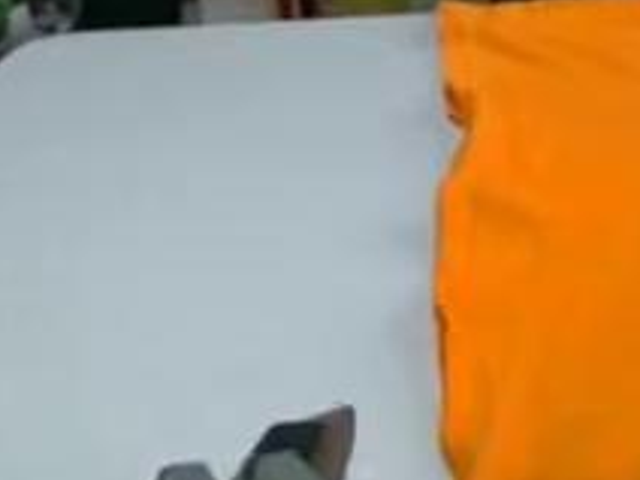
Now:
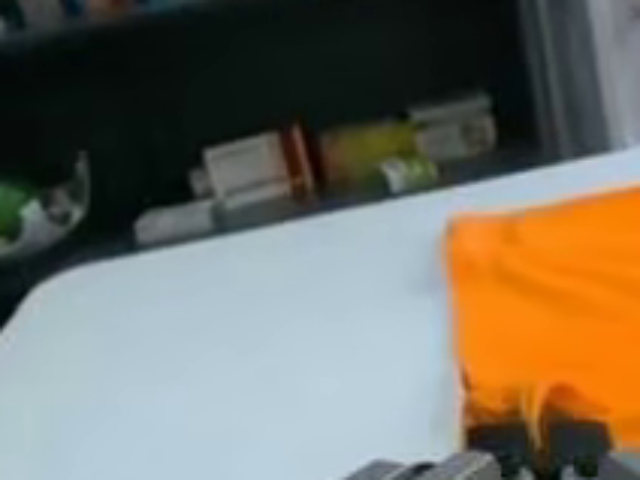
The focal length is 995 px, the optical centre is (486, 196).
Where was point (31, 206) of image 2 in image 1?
[19, 11]
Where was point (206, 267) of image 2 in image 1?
[186, 52]
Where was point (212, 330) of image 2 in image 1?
[184, 101]
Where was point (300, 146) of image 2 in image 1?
out of view
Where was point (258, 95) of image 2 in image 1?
out of view
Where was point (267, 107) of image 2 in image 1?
out of view
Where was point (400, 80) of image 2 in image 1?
out of view
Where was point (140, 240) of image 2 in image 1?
hidden
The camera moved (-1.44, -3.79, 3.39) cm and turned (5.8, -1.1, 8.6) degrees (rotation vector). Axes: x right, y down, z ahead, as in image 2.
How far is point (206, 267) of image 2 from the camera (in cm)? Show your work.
In image 1: (186, 52)
Lens distortion: small
Corrected for the turn = (186, 52) rotated by (-5.8, 1.1, -8.6) degrees = (198, 198)
Parallax in y = 198 − 267 = -69 px
Pixels from centre = 198 − 196 = 2 px
Depth = (focal length × move down − pixels from centre × move ahead) / parallax = (995 × (-3.79) − 2 × 3.39) / (-69) = (-3771.05 − 6.78) / (-69) = -3777.83 / (-69) = 54.8 cm
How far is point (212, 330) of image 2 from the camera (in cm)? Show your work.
In image 1: (184, 101)
Lens distortion: small
Corrected for the turn = (184, 101) rotated by (-5.8, 1.1, -8.6) degrees = (202, 246)
Parallax in y = 246 − 330 = -84 px
Pixels from centre = 246 − 196 = 50 px
Depth = (focal length × move down − pixels from centre × move ahead) / parallax = (995 × (-3.79) − 50 × 3.39) / (-84) = (-3771.05 − 169.5) / (-84) = -3940.55 / (-84) = 46.9 cm
